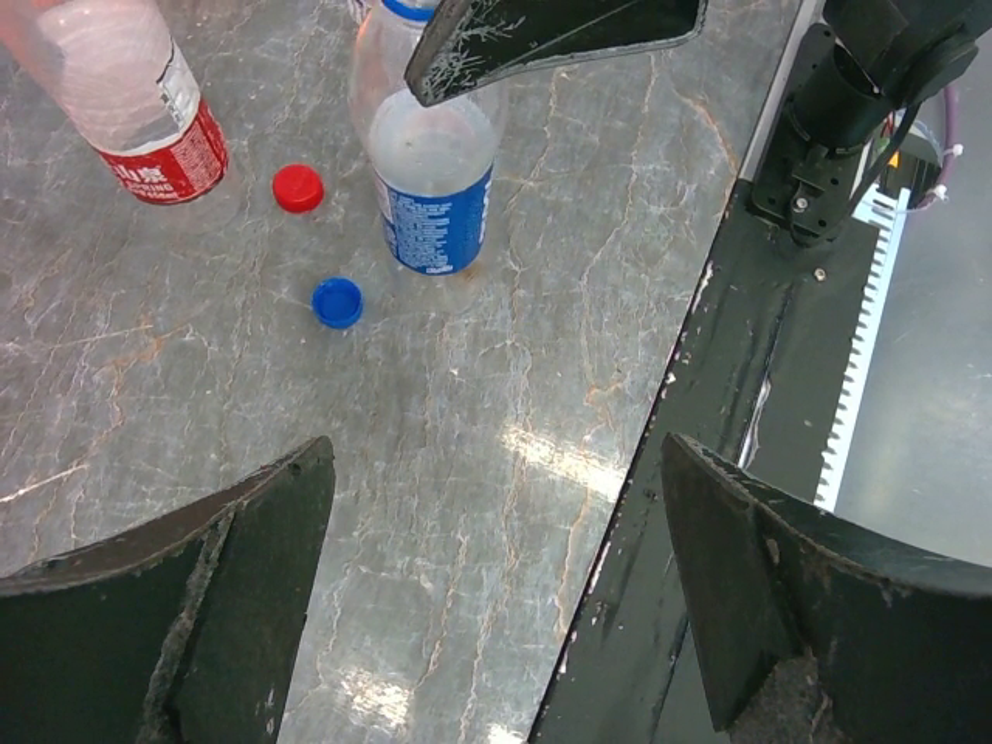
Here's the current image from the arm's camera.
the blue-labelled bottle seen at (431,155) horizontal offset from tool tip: left by 2.7cm
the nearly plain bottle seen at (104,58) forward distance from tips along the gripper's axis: 18.5cm
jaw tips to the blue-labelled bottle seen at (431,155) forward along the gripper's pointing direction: 14.4cm
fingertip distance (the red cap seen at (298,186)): 31.7cm
